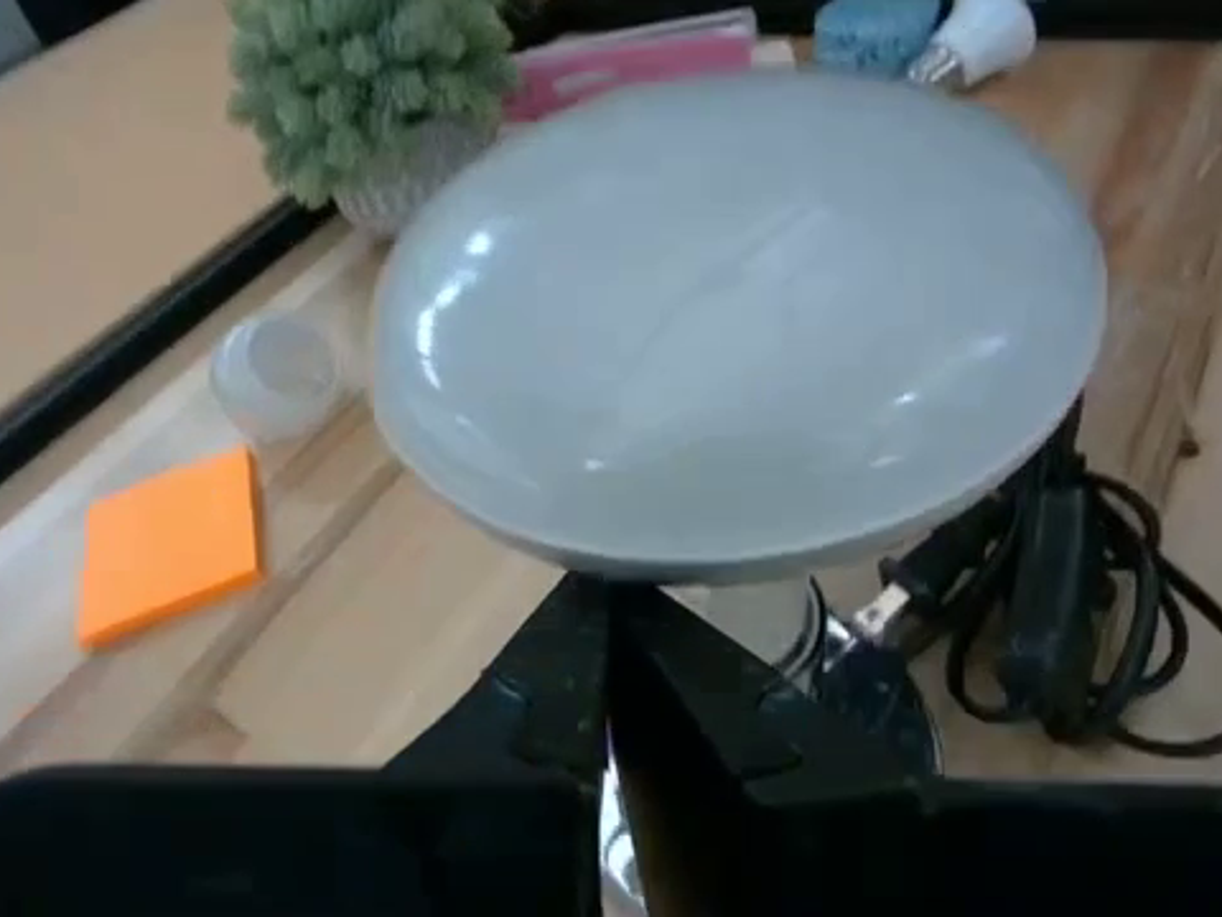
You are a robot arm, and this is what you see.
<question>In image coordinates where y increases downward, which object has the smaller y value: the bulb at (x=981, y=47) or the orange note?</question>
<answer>the bulb</answer>
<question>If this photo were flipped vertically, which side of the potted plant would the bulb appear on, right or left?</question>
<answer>right</answer>
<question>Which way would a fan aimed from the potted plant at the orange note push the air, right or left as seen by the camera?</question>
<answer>left</answer>
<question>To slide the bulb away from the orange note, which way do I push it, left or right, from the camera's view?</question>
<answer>right</answer>
